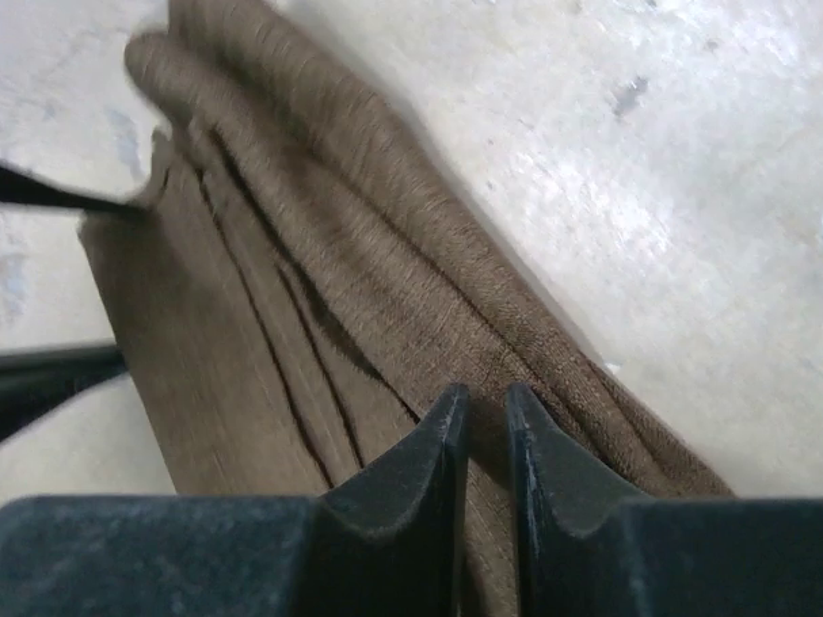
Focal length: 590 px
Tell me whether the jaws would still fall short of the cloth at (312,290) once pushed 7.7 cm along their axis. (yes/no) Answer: No.
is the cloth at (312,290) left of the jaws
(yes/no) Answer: Yes.
